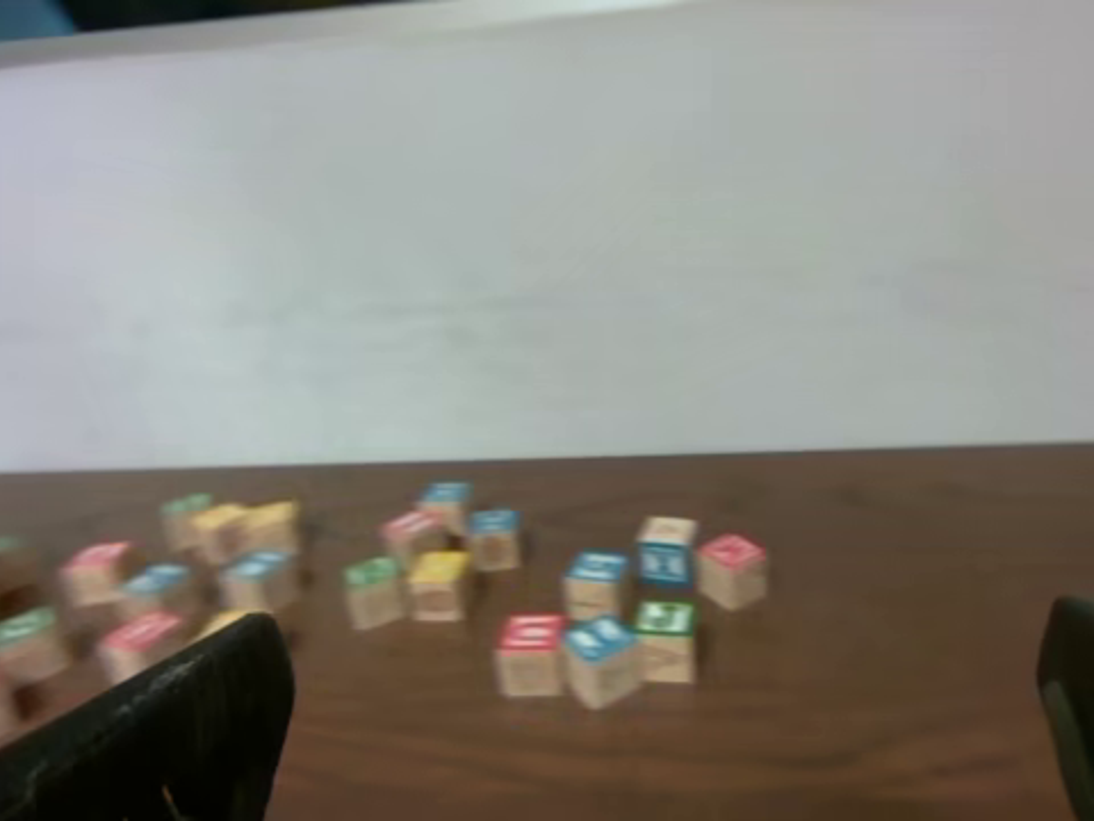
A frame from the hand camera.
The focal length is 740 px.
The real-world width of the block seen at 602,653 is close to 36 mm.
